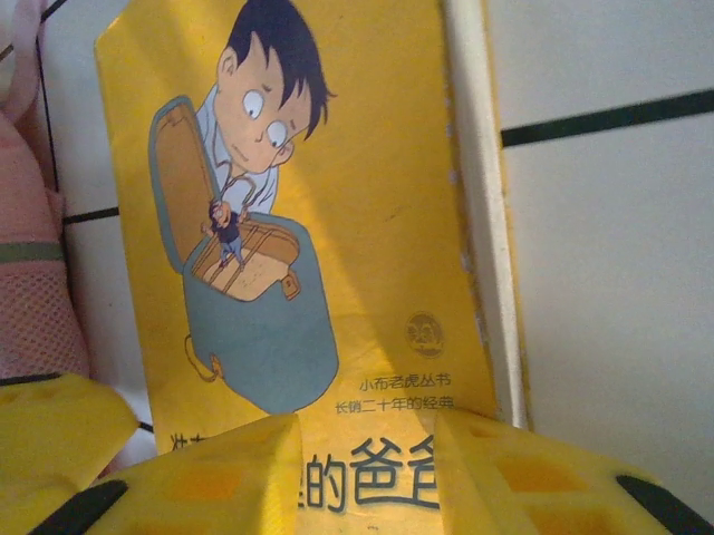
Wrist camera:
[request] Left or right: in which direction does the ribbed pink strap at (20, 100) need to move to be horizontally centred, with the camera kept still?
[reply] Right.
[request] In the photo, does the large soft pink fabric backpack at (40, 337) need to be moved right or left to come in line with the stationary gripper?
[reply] Right.
